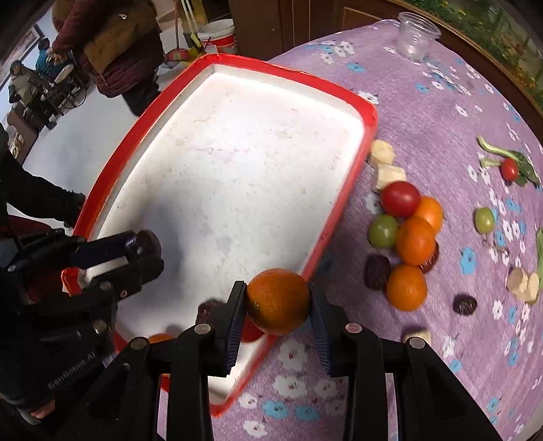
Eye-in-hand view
Input: What's the depth of the red tomato located at x=400, y=198 in this frame (cm)?
Output: 13.8 cm
Input: Please give distance of the red tomato located at x=400, y=198 from the orange located at x=277, y=301. Give it in cm.
Output: 11.3 cm
Input: Can you tell how far pixel x=397, y=294 is from the camera (cm)?
Output: 12.9 cm
Input: Is the orange located at x=277, y=301 in excess of 17 cm from the lens? (yes/no)
Output: No
Input: Tell me the distance from the camera to pixel x=450, y=162. Give it in cm.
Output: 18.2 cm
Input: Pixel x=245, y=169 closer than 9.2 cm to the lens? (yes/no)
Output: No
Input: Guess how far pixel x=315, y=307 is from the lens. Give it in cm.
Output: 9.6 cm
Input: Guess how far pixel x=320, y=223 is from the lens. Give it in cm.
Output: 17.1 cm
